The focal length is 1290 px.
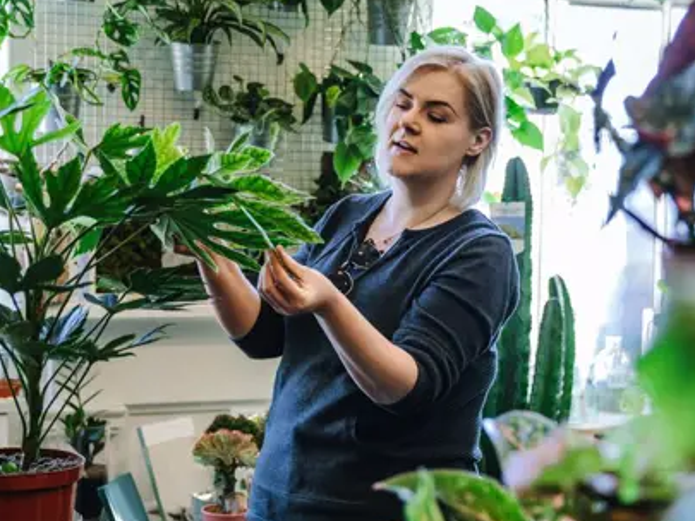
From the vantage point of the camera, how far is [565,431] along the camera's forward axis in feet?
2.09

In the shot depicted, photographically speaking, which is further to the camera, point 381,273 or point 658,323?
point 381,273

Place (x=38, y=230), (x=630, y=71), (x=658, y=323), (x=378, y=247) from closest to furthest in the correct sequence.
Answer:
(x=658, y=323), (x=378, y=247), (x=38, y=230), (x=630, y=71)

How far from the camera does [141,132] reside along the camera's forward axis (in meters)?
2.06

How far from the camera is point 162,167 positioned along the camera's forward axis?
201cm

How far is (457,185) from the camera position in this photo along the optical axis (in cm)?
254

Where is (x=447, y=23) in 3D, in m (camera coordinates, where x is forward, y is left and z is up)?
(4.46, -0.34, 0.82)

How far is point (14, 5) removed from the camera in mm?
3648

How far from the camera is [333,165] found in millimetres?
3962

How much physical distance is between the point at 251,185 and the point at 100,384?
1.98 meters

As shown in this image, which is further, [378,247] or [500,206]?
[500,206]

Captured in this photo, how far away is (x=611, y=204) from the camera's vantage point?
71 centimetres

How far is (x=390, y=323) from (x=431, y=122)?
0.41m

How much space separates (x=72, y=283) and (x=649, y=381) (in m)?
1.84

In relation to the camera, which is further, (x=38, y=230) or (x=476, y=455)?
(x=38, y=230)

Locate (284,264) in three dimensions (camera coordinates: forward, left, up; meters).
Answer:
(2.08, 0.10, -0.01)

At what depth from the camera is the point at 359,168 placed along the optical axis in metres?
4.00

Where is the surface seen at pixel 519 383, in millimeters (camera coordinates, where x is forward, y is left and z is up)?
(3956, -527, -377)

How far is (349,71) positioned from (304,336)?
5.79ft

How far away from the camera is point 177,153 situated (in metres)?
2.04

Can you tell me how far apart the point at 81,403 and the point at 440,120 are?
1344 mm

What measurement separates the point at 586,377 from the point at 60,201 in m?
2.99

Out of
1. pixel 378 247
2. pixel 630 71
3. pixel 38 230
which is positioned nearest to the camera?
pixel 378 247
